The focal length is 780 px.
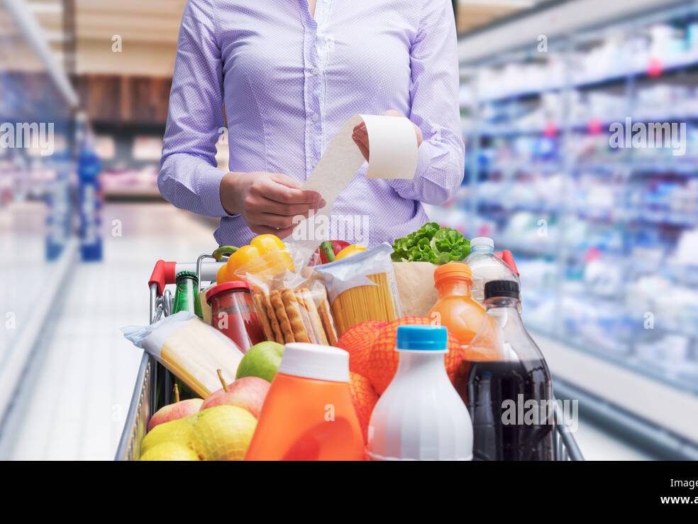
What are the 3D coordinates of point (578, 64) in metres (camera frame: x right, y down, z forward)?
(1.69, -1.45, 5.81)

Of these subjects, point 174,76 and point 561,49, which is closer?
point 174,76

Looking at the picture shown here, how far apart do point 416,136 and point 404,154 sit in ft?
0.10

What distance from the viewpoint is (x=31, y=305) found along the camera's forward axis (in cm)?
677

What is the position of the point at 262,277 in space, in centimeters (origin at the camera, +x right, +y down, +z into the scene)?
(-13, 2, 121)

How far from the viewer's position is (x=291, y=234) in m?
1.42

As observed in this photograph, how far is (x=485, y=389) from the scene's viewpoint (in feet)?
2.84

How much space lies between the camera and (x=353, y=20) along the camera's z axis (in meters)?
1.69

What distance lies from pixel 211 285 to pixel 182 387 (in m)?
0.39

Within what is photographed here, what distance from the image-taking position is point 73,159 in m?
15.9

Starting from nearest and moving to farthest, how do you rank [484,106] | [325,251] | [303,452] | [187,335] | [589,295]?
[303,452] < [187,335] < [325,251] < [589,295] < [484,106]

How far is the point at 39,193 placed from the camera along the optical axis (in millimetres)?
8647

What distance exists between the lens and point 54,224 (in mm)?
11168

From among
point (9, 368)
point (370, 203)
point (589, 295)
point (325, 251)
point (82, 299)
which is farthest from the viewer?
point (82, 299)

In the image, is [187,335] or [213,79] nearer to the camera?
[187,335]

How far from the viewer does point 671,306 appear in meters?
4.83

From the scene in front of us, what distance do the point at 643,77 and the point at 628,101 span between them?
191mm

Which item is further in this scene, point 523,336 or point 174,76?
point 174,76

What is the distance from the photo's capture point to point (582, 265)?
5.87 m

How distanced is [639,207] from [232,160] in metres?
4.01

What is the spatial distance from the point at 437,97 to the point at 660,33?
152 inches

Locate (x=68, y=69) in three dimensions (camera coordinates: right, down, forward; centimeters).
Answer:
(-625, -428, 1725)

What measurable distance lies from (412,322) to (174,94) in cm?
100
